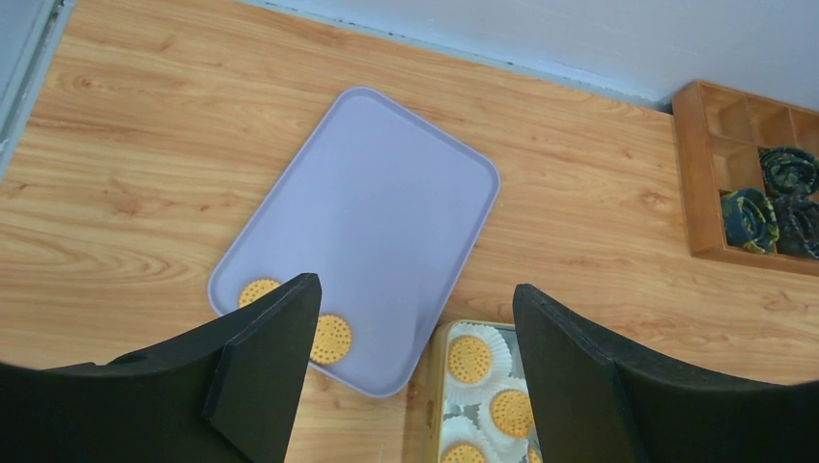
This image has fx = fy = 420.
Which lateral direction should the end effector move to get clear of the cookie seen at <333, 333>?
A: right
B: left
A
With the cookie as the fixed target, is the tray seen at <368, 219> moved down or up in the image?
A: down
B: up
A
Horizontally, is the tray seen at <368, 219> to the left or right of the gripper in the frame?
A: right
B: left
B
